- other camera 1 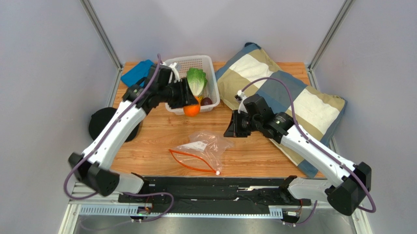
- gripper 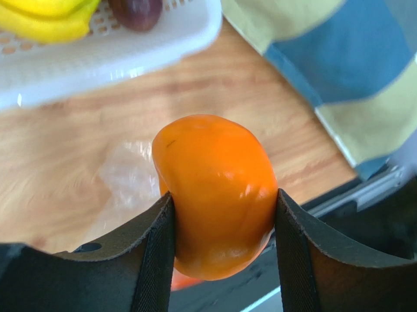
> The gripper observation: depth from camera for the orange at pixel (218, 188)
Approx. 4.5 in.
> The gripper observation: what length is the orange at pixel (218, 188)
Approx. 3.0 in.
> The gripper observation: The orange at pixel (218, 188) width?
Approx. 1.9 in.
